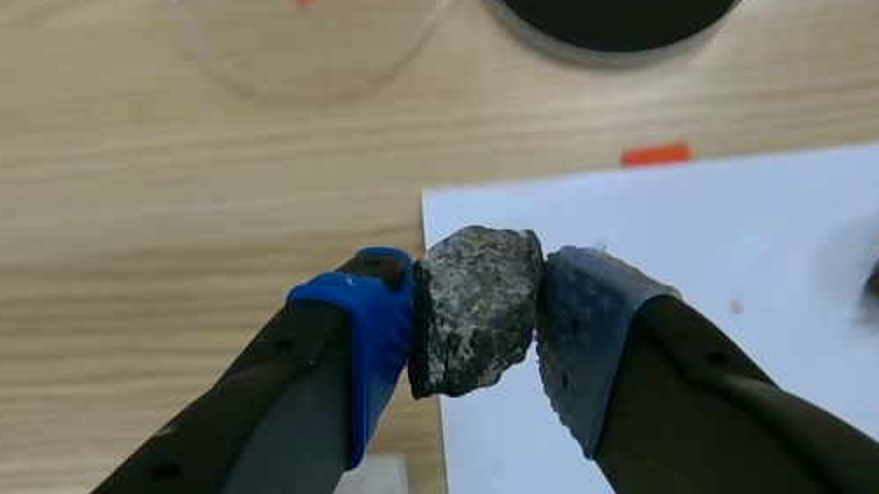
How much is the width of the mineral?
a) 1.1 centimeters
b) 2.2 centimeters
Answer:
b)
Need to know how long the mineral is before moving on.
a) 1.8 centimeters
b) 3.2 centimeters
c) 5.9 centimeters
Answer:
b)
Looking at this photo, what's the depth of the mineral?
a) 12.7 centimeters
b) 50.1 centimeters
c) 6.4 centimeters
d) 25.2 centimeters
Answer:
a)
